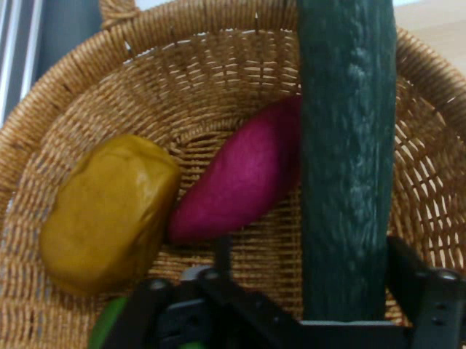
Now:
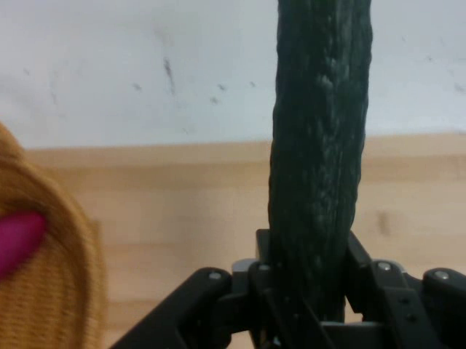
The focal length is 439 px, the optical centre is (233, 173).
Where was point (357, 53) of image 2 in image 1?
moved
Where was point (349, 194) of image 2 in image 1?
moved
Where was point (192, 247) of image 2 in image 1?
out of view
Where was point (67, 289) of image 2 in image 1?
hidden
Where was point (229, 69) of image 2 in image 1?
out of view
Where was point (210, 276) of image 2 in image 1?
on the gripper
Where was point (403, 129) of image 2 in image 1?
out of view
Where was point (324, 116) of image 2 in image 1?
moved
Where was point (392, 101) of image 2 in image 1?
out of view
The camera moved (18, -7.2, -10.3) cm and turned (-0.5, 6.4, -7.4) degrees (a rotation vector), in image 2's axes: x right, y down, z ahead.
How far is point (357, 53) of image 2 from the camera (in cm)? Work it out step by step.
Match in image 1: it moved, so can't triangulate
Depth by eye ≈ 13.5 cm
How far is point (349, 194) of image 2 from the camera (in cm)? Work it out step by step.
Match in image 1: it moved, so can't triangulate
Depth by eye ≈ 14.6 cm
